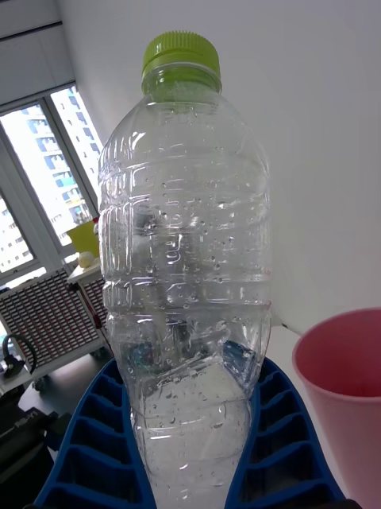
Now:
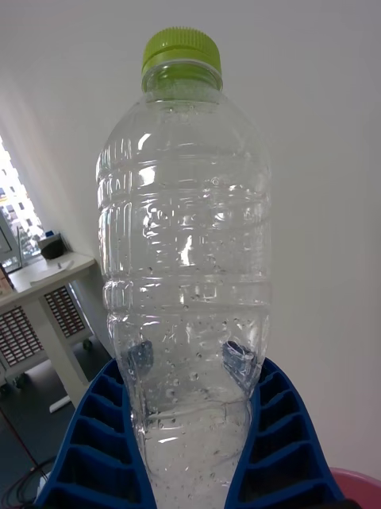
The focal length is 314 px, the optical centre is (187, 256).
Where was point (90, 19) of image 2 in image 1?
[194, 25]
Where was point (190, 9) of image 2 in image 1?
[274, 10]
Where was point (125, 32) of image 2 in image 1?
[223, 31]
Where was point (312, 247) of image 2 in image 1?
[363, 167]
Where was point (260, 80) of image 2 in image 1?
[324, 52]
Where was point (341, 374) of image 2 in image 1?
out of view
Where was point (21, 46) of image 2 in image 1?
[129, 54]
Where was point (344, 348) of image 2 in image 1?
out of view
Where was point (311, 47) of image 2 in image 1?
[357, 24]
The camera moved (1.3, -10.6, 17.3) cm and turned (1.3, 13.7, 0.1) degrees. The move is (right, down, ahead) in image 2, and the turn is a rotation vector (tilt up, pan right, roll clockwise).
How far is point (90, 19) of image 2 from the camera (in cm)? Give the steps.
In image 1: (194, 25)
Lens distortion: too large to triangulate
Depth by eye ≈ 52.7 cm
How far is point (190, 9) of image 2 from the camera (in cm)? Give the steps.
In image 1: (274, 10)
Lens distortion: too large to triangulate
Depth by eye ≈ 32.4 cm
